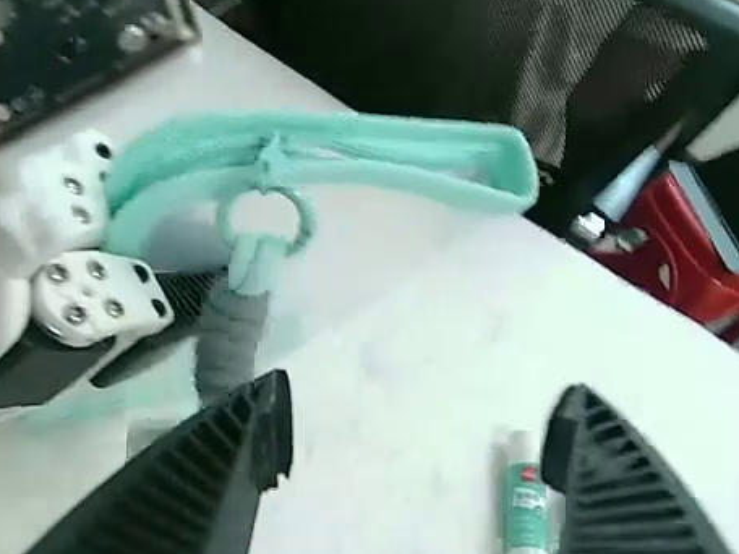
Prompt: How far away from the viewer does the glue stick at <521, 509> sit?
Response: 0.383 metres

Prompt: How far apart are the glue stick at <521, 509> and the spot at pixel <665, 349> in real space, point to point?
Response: 0.205 metres

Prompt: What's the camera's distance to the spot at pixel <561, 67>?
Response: 0.635 metres

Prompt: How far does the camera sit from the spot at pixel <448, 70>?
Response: 0.688 metres

